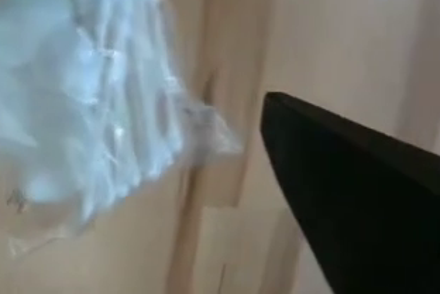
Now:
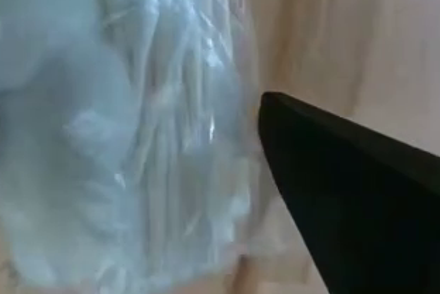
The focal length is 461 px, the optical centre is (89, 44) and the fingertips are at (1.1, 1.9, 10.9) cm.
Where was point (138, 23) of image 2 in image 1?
[97, 18]
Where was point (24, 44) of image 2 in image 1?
[20, 33]
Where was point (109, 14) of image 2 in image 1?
[78, 11]
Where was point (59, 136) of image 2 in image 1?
[47, 93]
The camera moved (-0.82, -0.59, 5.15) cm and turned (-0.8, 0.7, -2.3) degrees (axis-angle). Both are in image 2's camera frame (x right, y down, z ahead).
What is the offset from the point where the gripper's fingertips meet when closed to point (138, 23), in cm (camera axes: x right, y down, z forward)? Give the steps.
In image 1: (97, 18)
Lens distortion: small
With the camera's turn undone = (97, 18) rotated by (0.8, -0.7, 2.3) degrees = (93, 12)
Parallax in x = 93 - 138 = -45 px
Pixels from centre = 93 - 89 = 4 px
Depth = (focal length × move right - pixels from centre × move ahead) / parallax = (461 × (-0.82) - 4 × 5.15) / (-45) = (-378.02 - 20.6) / (-45) = -398.62 / (-45) = 8.9 cm
Right of the camera = (x - centre x) × depth / focal length = (138 - 89) × 8.9 / 461 = 0.9 cm
Down from the camera = (y - centre y) × depth / focal length = (23 - 44) × 8.9 / 461 = -0.4 cm
Offset = (right, down, depth) - fingertips = (0.9, -0.4, 8.9) - (1.1, 1.9, 10.9) = (-0.2, -2.3, -2.0) cm
Between the fingers? no
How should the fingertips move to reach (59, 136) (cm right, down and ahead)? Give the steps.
In image 1: (47, 93)
Lens distortion: small
With the camera's turn undone = (47, 93) rotated by (0.8, -0.7, 2.3) degrees = (40, 85)
Parallax in y = 85 - 136 = -51 px
Pixels from centre = 85 - 44 = 41 px
Depth = (focal length × move down - pixels from centre × move ahead) / parallax = (461 × (-0.59) - 41 × 5.15) / (-51) = (-271.99 - 211.15) / (-51) = -483.14 / (-51) = 9.5 cm
Right of the camera = (x - centre x) × depth / focal length = (59 - 89) × 9.5 / 461 = -0.6 cm
Down from the camera = (y - centre y) × depth / focal length = (136 - 44) × 9.5 / 461 = 1.9 cm
Offset = (right, down, depth) - fingertips = (-0.6, 1.9, 9.5) - (1.1, 1.9, 10.9) = (-1.7, 0.0, -1.4) cm
Between the fingers? yes
